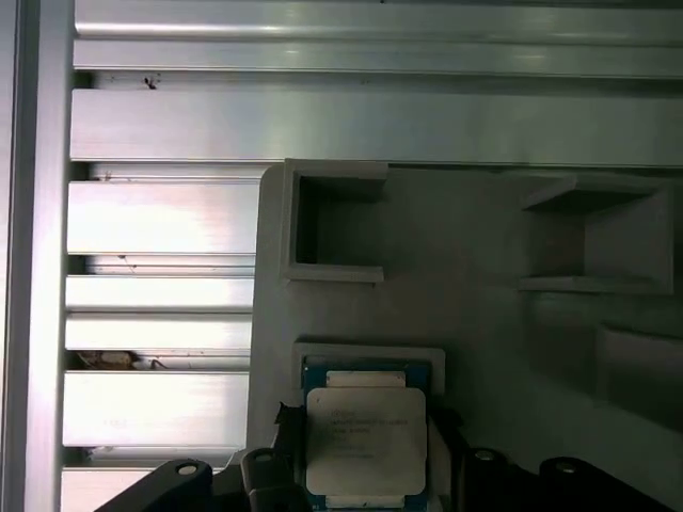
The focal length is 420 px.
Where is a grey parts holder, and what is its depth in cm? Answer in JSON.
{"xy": [321, 187], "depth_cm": 15.0}
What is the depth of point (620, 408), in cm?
17.2
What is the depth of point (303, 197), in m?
0.14
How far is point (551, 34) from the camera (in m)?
0.18
